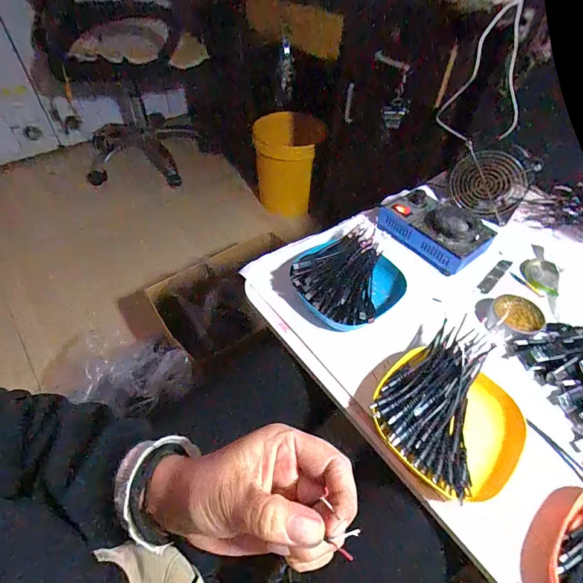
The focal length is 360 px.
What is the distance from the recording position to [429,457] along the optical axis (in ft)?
1.120

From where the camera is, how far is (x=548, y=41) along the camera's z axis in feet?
1.901

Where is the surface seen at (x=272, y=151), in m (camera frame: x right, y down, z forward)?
(-0.060, -0.444, 1.150)

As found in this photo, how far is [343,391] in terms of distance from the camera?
1.347ft

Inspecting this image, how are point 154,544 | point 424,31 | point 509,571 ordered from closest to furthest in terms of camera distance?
point 154,544 → point 509,571 → point 424,31

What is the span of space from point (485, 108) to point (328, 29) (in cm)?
37.8

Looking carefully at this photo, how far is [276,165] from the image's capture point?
1185mm

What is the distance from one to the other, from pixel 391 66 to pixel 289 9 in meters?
0.246

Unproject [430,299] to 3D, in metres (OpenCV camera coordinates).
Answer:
(0.191, 0.010, 0.497)

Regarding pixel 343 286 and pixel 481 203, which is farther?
pixel 481 203

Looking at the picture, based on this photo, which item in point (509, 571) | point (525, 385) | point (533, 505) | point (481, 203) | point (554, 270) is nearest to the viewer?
point (509, 571)

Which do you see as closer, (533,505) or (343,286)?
(533,505)

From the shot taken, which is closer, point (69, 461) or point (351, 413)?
point (69, 461)

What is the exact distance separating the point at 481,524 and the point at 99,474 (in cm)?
33.7

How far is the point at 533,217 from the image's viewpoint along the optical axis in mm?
620

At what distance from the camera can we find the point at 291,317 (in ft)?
1.579

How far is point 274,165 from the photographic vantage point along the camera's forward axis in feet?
3.885

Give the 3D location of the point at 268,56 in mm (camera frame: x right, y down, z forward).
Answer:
(-53, -546, 840)

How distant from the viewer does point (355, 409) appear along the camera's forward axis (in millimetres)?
397

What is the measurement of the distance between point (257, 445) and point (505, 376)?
1.162 ft

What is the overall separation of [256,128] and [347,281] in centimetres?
83.2

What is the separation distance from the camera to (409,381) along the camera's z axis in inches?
14.93

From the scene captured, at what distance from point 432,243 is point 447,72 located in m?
0.435
